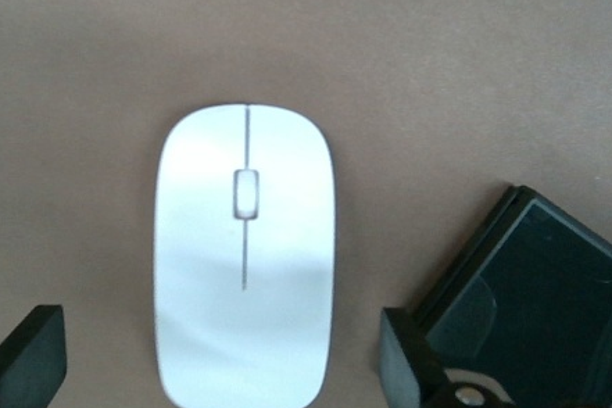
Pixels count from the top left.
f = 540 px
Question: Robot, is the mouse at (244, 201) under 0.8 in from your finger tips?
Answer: Nope

